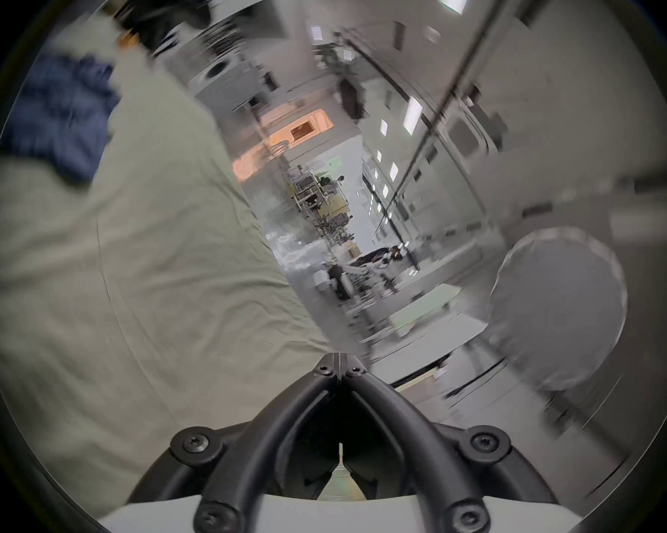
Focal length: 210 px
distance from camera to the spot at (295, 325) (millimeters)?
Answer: The depth is 882mm.
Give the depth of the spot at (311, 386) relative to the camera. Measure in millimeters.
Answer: About 78mm from the camera.
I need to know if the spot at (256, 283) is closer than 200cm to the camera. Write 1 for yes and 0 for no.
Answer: 1
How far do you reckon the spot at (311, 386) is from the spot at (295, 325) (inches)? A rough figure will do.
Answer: About 33in.
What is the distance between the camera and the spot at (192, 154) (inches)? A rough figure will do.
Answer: Depth: 24in.
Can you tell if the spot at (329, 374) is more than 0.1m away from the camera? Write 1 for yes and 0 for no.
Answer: 0
